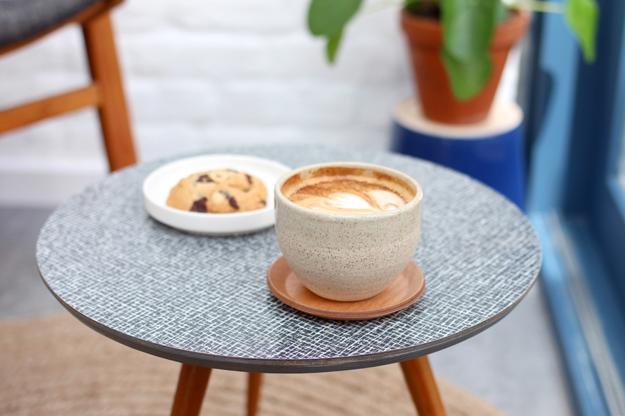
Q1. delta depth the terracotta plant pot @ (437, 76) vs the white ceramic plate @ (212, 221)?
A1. Approximately 42.9 cm.

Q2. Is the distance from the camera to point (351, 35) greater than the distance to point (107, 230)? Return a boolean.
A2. True

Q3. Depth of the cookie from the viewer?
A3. Approximately 72.6 cm.

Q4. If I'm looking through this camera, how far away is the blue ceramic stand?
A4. Approximately 112.1 cm.

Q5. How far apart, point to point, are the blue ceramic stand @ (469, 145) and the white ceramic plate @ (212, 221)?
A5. Approximately 50.6 cm.

